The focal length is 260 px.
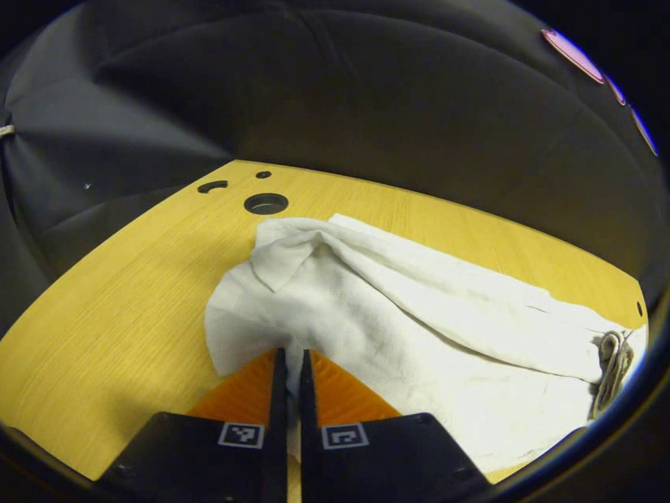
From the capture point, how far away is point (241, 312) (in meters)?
0.161

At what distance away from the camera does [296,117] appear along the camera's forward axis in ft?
0.994

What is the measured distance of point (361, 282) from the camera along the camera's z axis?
0.181 metres

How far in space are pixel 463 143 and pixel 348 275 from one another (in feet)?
0.819

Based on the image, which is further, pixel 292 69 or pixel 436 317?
pixel 292 69

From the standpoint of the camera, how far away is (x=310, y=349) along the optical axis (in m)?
0.145

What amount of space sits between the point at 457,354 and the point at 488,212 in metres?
0.294

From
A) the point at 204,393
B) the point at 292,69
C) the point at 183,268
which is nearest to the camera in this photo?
the point at 204,393

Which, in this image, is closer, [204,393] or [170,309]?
[204,393]

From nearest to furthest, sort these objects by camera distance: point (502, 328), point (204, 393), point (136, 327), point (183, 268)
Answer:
point (204, 393) → point (136, 327) → point (502, 328) → point (183, 268)

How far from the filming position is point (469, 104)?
8.46 inches

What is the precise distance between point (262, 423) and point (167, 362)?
104 mm

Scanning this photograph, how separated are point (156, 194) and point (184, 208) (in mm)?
225

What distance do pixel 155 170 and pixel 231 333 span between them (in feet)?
1.421

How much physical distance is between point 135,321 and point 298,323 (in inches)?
5.03

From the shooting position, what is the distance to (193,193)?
31.1cm

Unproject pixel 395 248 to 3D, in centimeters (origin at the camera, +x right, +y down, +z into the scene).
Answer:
(5.2, -0.3, 21.4)

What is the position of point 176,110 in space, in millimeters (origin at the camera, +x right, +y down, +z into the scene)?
(-261, -281, 306)

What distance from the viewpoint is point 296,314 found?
0.538 ft

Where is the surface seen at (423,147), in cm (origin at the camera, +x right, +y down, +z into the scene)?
(12.2, -15.3, 29.4)

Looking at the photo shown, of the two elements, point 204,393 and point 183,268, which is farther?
point 183,268

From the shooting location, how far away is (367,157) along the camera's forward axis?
33.8cm

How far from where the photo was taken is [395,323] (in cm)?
15.4
